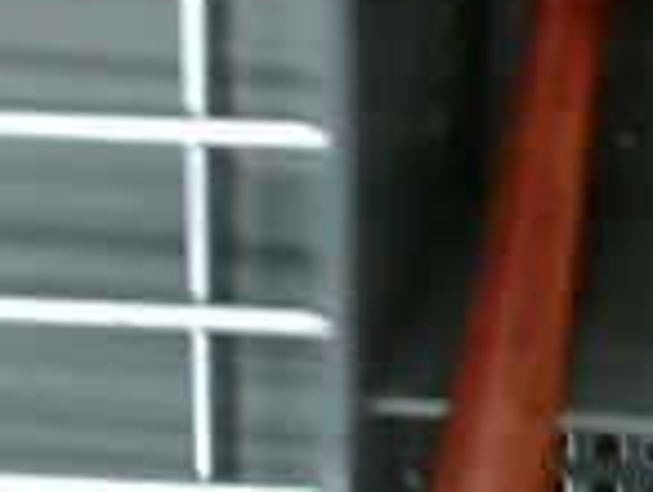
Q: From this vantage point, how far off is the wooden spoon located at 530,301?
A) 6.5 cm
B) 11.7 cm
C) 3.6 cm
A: B) 11.7 cm
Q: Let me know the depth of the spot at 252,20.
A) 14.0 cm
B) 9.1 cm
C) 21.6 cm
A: C) 21.6 cm
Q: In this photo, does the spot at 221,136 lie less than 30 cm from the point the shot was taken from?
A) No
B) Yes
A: B) Yes
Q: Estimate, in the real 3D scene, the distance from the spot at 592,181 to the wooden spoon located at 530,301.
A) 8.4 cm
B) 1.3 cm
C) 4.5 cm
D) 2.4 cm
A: A) 8.4 cm
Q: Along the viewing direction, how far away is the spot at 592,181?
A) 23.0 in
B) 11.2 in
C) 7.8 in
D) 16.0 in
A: C) 7.8 in
